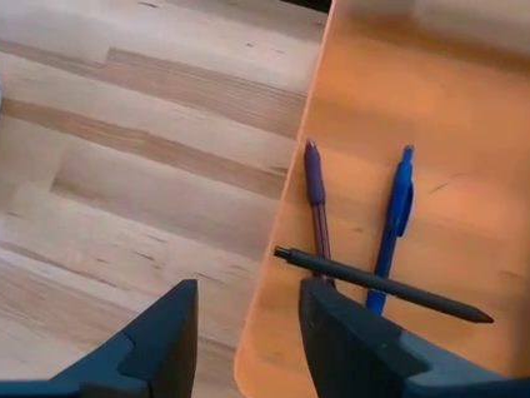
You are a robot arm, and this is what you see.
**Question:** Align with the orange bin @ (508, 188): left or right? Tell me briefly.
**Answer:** Right, I think.

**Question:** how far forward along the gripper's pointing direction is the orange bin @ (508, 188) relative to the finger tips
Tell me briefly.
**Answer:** The orange bin @ (508, 188): 0.170 m.

